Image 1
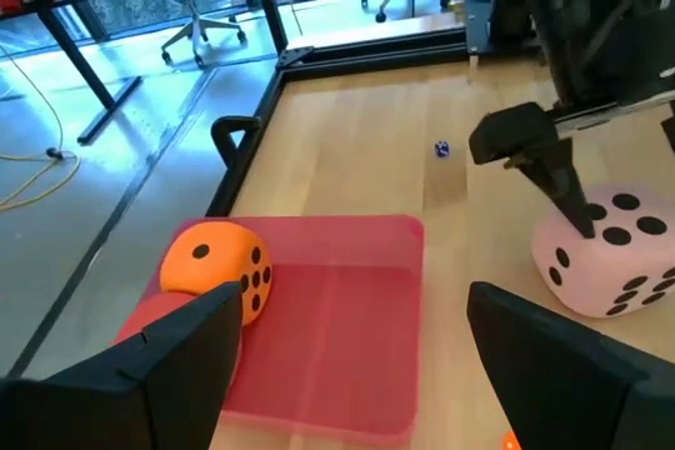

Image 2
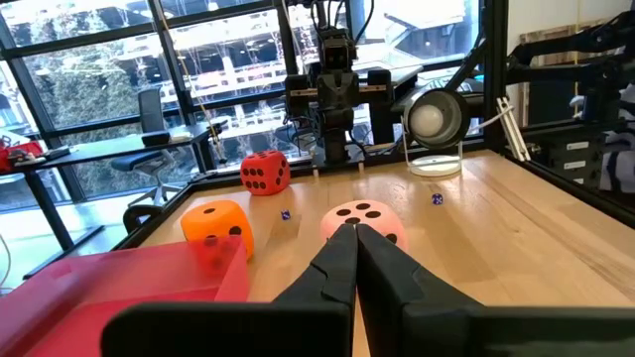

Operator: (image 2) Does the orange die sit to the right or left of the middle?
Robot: left
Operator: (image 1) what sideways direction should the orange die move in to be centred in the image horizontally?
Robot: right
